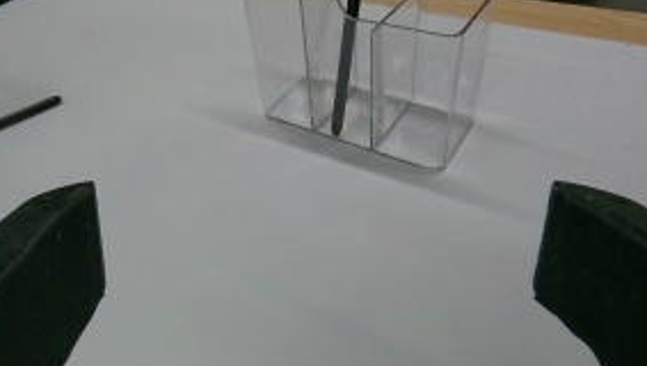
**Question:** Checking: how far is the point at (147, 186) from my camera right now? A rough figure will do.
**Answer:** approx. 30 cm

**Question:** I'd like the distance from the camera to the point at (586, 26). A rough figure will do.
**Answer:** approx. 43 cm

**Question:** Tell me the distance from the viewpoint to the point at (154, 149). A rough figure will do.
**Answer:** approx. 32 cm

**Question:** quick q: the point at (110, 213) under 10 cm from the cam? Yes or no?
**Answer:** no

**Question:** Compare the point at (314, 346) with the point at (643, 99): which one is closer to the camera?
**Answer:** the point at (314, 346)

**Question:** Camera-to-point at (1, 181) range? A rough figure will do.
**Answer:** approx. 31 cm

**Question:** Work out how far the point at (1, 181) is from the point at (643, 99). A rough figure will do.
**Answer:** approx. 41 cm

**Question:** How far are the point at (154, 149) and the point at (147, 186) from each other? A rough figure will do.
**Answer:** approx. 4 cm

